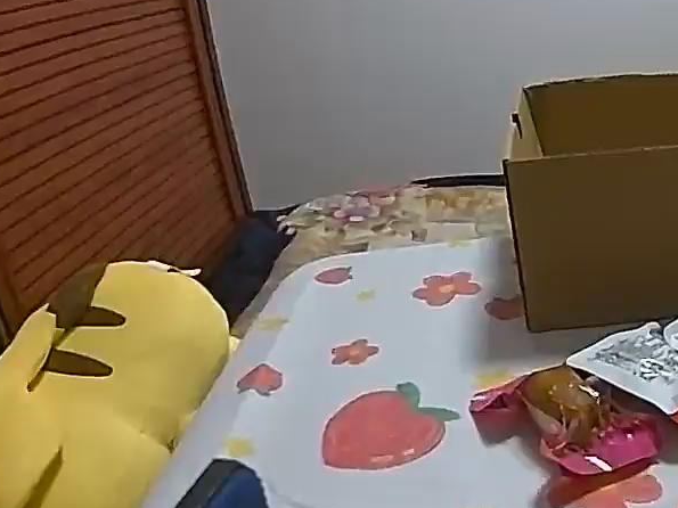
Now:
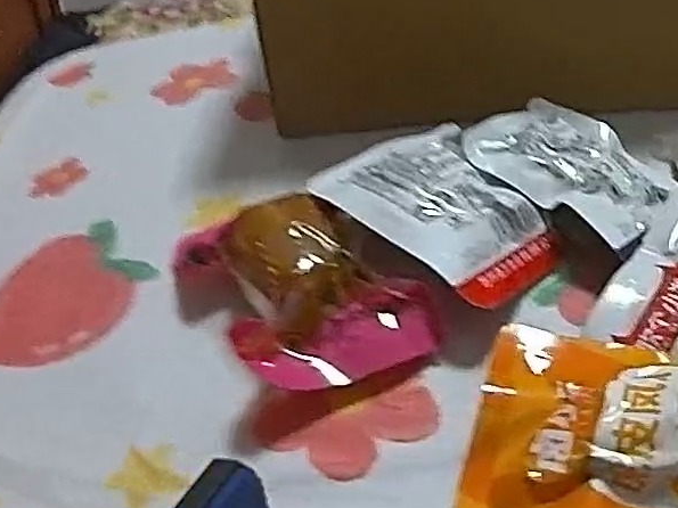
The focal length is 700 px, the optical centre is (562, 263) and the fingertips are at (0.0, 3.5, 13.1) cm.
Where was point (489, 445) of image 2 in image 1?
out of view
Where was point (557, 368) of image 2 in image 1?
out of view
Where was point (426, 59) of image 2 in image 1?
[631, 279]
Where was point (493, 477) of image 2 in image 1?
out of view
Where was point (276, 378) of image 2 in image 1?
[569, 467]
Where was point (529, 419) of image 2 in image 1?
out of view
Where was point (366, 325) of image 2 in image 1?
[618, 439]
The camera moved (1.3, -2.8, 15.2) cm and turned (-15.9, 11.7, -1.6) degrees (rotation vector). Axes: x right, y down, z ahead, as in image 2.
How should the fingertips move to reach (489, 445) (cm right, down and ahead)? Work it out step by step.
Same point in image 1: out of view, so can't triangulate
Depth by eye ≈ 17.7 cm
Right of the camera = (x - centre x) · depth / focal length = (489 - 562) · 17.7 / 700 = -1.8 cm
Down from the camera = (y - centre y) · depth / focal length = (445 - 263) · 17.7 / 700 = 4.6 cm
Offset = (right, down, depth) - fingertips = (-1.8, 4.6, 17.7) - (0.0, 3.5, 13.1) = (-1.8, 1.1, 4.6) cm
If I closed now, would that point be between the fingertips? no
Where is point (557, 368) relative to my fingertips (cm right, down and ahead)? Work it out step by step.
Same point in image 1: out of view, so can't triangulate
Depth by eye ≈ 19.4 cm
Right of the camera = (x - centre x) · depth / focal length = (557 - 562) · 19.4 / 700 = -0.1 cm
Down from the camera = (y - centre y) · depth / focal length = (368 - 263) · 19.4 / 700 = 2.9 cm
Offset = (right, down, depth) - fingertips = (-0.1, 2.9, 19.4) - (0.0, 3.5, 13.1) = (-0.1, -0.6, 6.3) cm
If I closed now, would that point be between the fingertips? no
